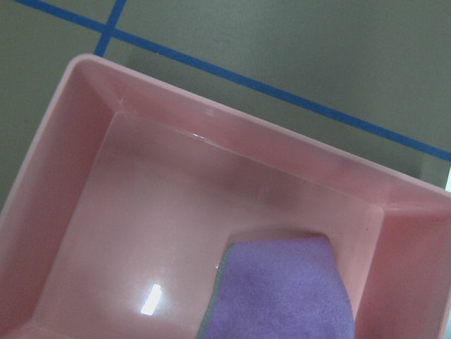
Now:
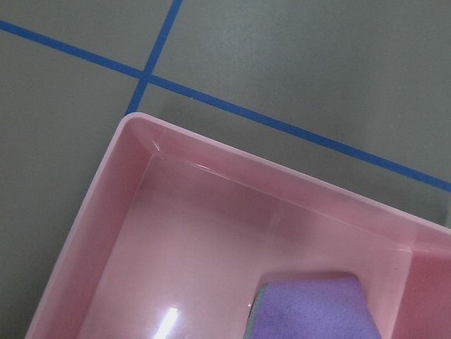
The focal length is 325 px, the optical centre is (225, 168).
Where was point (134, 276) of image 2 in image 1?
[98, 238]
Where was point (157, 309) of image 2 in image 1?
[122, 271]
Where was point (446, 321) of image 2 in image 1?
[414, 277]
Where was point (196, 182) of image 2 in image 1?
[162, 141]
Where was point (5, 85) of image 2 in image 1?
out of view
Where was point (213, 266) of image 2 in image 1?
[180, 227]
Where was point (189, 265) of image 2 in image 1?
[155, 227]
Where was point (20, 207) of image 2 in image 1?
out of view
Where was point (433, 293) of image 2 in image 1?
[402, 250]
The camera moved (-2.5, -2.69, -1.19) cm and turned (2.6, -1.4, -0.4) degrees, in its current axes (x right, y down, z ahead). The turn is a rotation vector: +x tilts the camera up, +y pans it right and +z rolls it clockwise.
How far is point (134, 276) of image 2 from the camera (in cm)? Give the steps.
Same point in image 1: (98, 238)
Lens distortion: small
Corrected for the turn = (98, 238) rotated by (-2.6, 1.4, 0.4) degrees = (105, 252)
Shift in x = 105 − 134 = -29 px
Pixels from centre = 105 − 225 = -120 px
Depth = (focal length × move right − pixels from centre × move ahead) ÷ shift = (325 × (-2.5) − (-120) × (-1.19)) ÷ (-29) = (-812.5 − 142.8) ÷ (-29) = -955.3 ÷ (-29) = 32.9 cm
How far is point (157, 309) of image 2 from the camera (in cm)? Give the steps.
Same point in image 1: (122, 271)
Lens distortion: small
Corrected for the turn = (122, 271) rotated by (-2.6, 1.4, 0.4) degrees = (128, 286)
Shift in x = 128 − 157 = -29 px
Pixels from centre = 128 − 225 = -97 px
Depth = (focal length × move right − pixels from centre × move ahead) ÷ shift = (325 × (-2.5) − (-97) × (-1.19)) ÷ (-29) = (-812.5 − 115.43) ÷ (-29) = -927.93 ÷ (-29) = 32.0 cm
